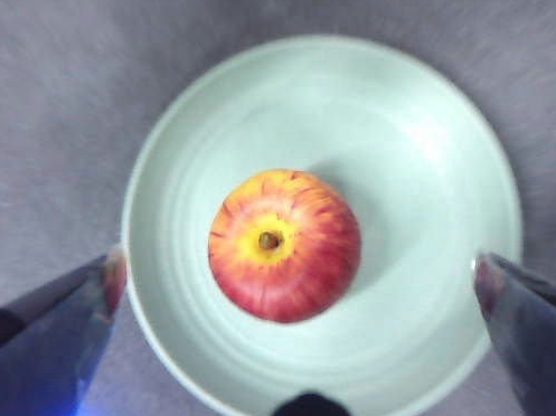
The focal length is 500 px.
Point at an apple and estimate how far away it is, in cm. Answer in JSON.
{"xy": [285, 239], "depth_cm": 20.8}
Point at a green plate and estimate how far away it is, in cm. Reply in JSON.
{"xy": [352, 112], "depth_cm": 28.1}
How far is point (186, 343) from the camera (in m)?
0.25
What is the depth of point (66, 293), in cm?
10.0
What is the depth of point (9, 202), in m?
0.29
